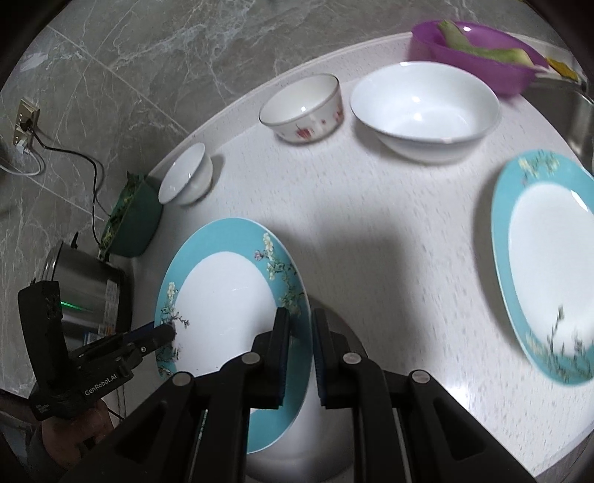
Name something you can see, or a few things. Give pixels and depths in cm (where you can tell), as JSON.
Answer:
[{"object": "steel sink", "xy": [560, 108]}, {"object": "large white bowl", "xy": [423, 110], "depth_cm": 20.6}, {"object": "steel pot", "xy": [85, 290]}, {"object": "small white bowl", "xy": [187, 176]}, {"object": "red-flowered bowl", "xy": [303, 110]}]

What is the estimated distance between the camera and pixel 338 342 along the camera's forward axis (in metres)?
0.09

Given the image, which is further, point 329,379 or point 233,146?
point 233,146

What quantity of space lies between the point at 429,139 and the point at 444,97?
5.34 inches

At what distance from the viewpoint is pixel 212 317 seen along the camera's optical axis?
0.560ft

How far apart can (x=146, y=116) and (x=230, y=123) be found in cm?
17.0

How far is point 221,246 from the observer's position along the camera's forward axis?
0.577 feet

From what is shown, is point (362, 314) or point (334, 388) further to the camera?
point (362, 314)

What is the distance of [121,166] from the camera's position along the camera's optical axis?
375 mm

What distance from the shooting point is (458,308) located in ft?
0.45

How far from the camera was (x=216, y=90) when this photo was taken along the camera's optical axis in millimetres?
290

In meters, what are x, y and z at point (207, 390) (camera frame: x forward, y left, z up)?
(0.066, 0.031, -0.046)

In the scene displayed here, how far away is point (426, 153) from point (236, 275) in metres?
0.18

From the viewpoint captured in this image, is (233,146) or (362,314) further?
(233,146)

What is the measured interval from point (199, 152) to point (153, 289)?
0.24 meters

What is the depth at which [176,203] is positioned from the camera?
0.31 m

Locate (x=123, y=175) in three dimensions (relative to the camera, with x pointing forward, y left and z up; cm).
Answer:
(40.0, 40.8, 19.7)

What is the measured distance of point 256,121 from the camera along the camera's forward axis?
1.155ft
